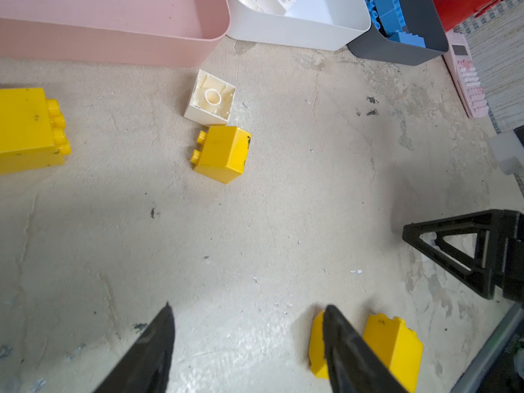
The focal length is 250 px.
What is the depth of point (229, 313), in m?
0.178
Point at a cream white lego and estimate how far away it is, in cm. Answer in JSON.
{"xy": [211, 96], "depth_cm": 19.1}
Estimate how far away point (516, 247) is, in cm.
19.2
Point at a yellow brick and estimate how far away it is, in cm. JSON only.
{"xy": [4, 124], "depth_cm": 12.2}
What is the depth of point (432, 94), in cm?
40.3
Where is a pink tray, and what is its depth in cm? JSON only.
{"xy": [112, 10], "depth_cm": 19.3}
